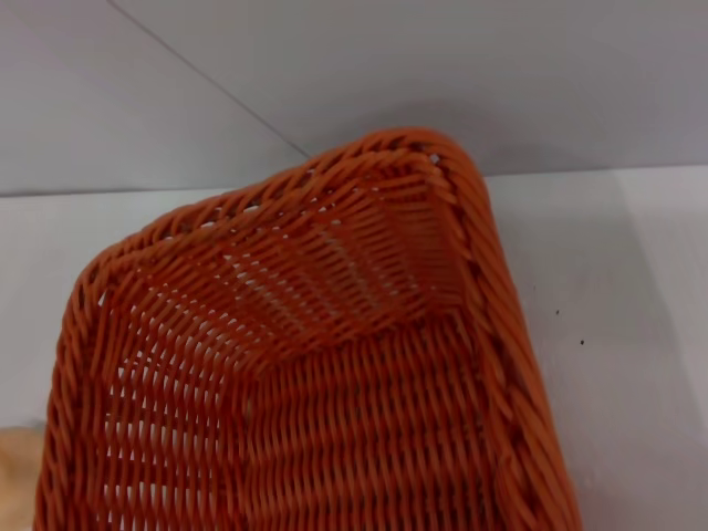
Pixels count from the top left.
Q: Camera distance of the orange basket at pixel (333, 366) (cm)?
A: 31.8cm
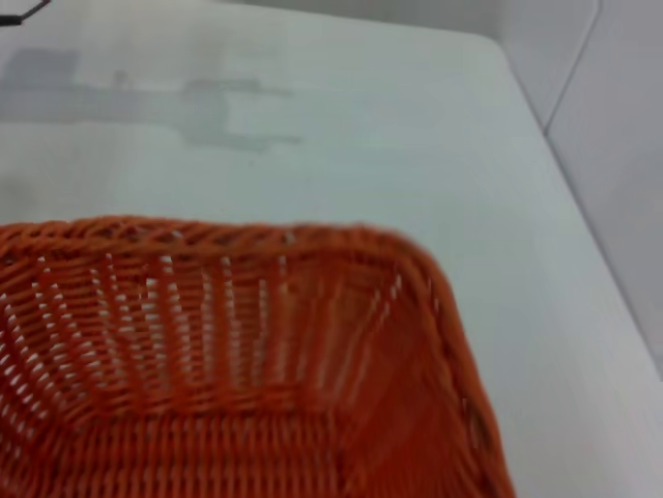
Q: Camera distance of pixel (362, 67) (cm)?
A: 57.8cm
